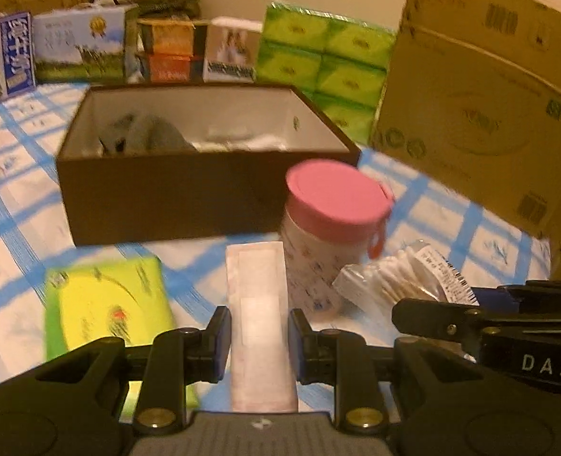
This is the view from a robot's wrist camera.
Of the green tissue pack seen at (107,304) and the pink-lidded canister seen at (335,223), the lower depth value goes to the green tissue pack.
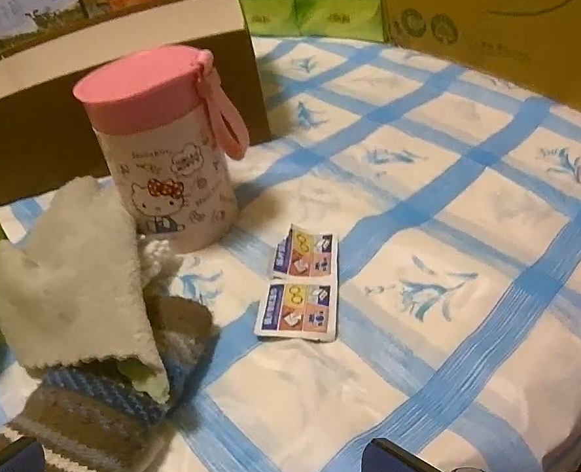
Of the spot at (142,184) and the striped sock seen at (100,429), the lower depth value goes to the striped sock seen at (100,429).
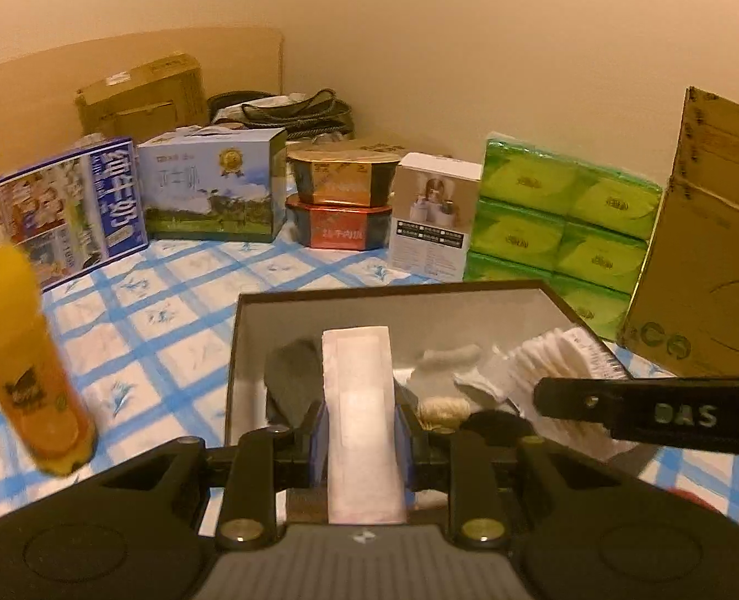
Of the orange juice bottle seen at (16,360) and the blue-checked tablecloth seen at (165,315), the lower depth value goes to the orange juice bottle.
